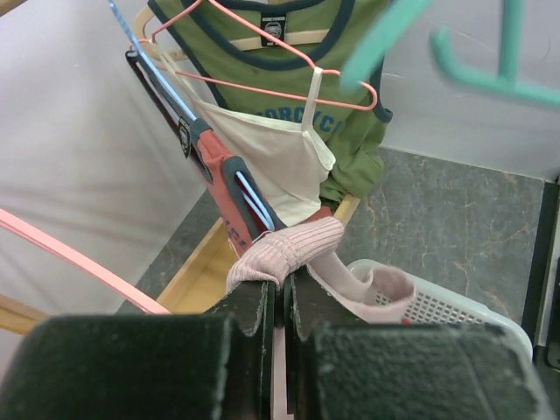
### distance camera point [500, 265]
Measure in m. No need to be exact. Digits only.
0.60

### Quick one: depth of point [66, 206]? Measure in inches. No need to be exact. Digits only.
23

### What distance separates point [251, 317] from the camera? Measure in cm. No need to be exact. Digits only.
8

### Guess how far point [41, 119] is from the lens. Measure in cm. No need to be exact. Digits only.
52

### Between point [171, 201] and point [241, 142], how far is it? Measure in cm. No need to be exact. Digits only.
31

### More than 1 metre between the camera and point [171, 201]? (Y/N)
N

